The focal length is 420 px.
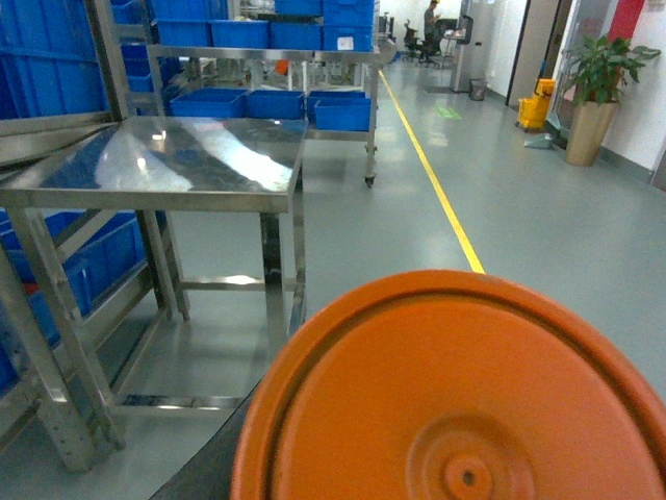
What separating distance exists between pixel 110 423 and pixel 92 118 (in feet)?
2.775

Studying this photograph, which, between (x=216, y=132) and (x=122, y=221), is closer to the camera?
(x=216, y=132)

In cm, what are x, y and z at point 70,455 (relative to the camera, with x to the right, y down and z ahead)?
(-68.2, 50.0, 104.9)

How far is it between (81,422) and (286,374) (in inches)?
48.49

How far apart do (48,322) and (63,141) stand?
17.76 inches

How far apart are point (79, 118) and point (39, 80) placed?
0.129m

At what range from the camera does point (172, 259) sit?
1.518m

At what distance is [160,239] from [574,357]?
5.061 ft

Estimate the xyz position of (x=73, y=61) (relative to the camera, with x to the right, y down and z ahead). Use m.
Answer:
(-0.720, -0.533, 1.119)

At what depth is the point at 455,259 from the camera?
219.7 cm

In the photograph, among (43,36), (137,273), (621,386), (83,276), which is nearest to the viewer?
(621,386)

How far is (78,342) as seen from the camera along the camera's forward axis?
0.958 m

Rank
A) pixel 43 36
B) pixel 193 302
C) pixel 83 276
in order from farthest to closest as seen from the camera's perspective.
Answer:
pixel 193 302
pixel 83 276
pixel 43 36

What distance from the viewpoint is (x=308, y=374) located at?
0.283ft

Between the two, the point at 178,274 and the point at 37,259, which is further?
the point at 178,274

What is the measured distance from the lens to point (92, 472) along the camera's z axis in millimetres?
1120

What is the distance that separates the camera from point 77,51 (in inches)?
44.64

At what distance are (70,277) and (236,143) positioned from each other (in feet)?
1.952

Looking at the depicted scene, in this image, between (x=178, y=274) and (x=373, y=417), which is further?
(x=178, y=274)

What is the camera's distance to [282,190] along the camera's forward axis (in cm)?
79.1

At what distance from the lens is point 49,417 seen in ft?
3.193

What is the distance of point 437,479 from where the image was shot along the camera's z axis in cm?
7.8

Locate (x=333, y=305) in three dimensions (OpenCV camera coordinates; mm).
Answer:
(-1, 10, 87)
